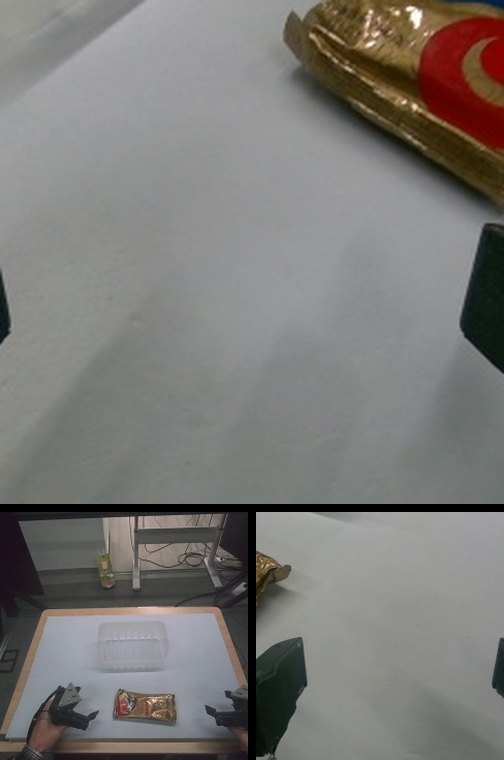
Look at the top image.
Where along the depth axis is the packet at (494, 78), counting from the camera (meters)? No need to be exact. 0.15 m
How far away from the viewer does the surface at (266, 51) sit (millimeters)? 182 mm
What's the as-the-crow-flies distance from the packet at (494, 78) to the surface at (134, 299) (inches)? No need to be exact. 5 in
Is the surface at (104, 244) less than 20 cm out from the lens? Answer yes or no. yes
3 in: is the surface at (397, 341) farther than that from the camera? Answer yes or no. yes
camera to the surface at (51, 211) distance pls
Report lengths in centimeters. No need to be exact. 15 cm
